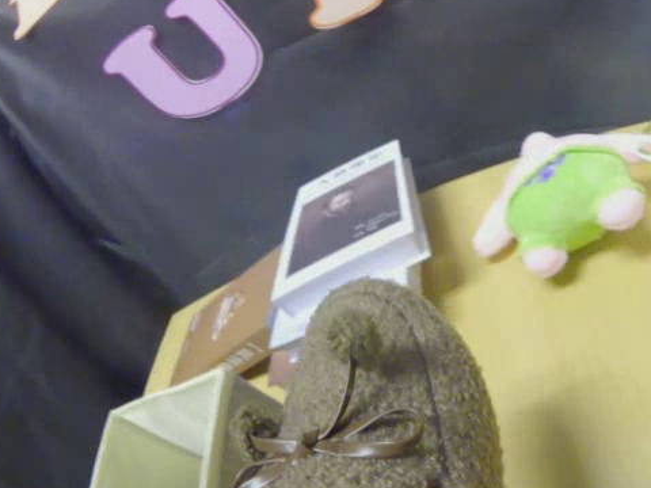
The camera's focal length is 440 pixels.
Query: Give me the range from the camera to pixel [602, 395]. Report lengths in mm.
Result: 281 mm.
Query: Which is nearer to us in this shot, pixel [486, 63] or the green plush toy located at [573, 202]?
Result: The green plush toy located at [573, 202].
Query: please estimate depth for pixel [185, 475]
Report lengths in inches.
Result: 16.1 in.
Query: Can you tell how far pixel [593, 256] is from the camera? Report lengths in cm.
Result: 39.6 cm.
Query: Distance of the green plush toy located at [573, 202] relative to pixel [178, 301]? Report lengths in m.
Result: 1.017 m.
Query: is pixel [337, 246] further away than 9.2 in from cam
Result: Yes.
